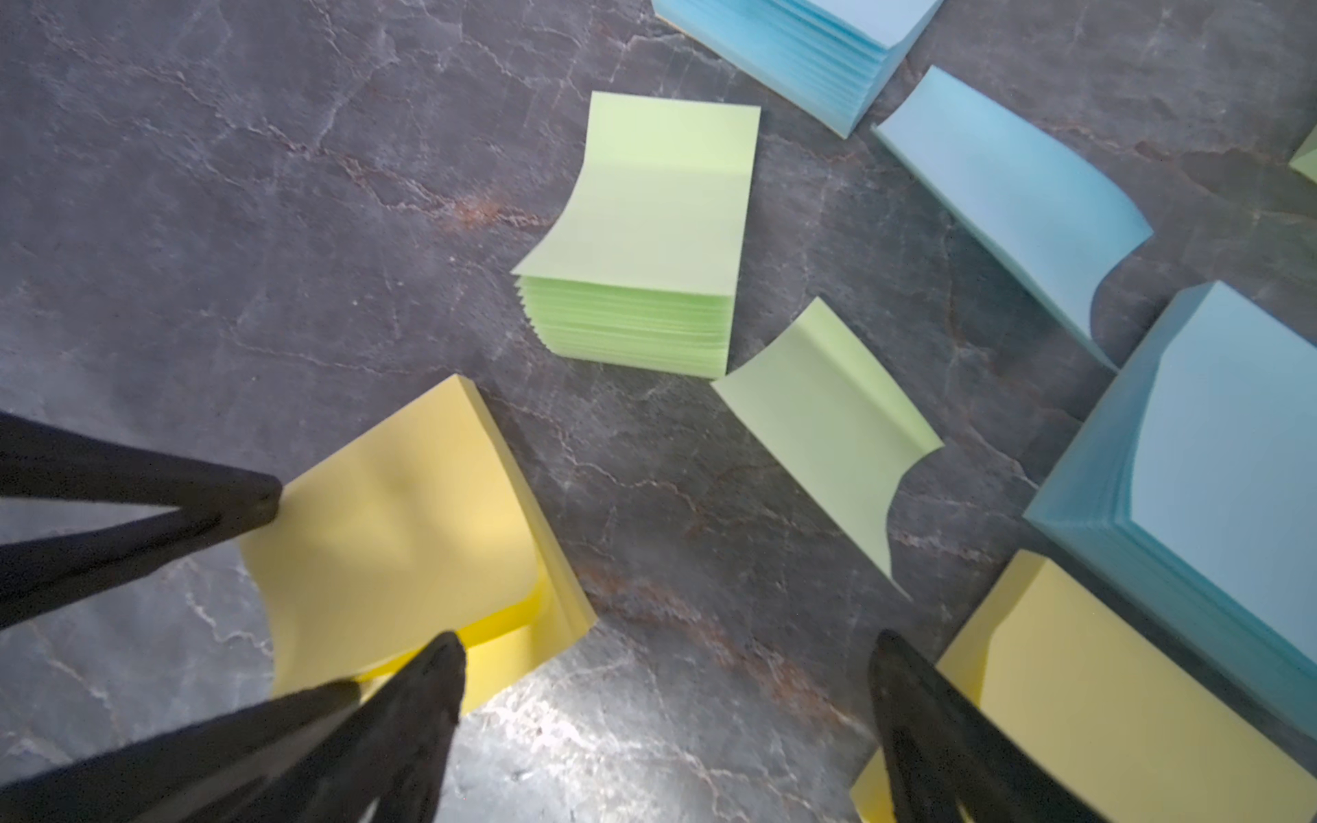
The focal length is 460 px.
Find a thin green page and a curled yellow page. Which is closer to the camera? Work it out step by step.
Thin green page: at (816, 398), depth ~ 13.3 cm
Curled yellow page: at (1063, 675), depth ~ 11.0 cm
Compare the depths: 11.0 < 13.3
Answer: curled yellow page
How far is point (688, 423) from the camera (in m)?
0.14
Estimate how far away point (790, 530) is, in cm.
13.2
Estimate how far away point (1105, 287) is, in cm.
13.4
